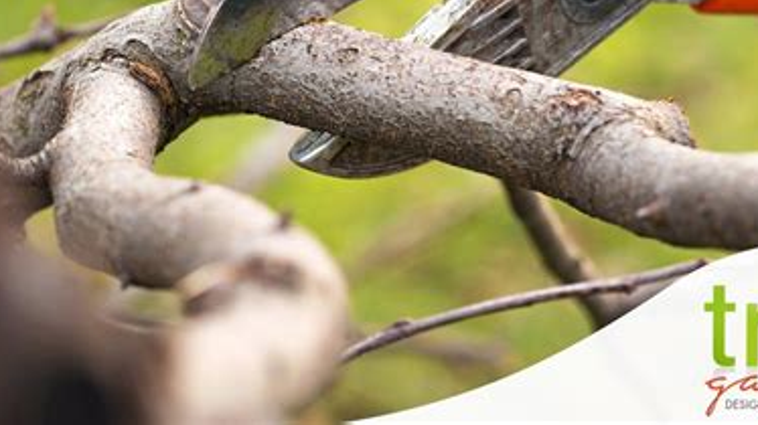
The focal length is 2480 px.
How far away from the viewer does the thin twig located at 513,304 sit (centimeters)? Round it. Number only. 57
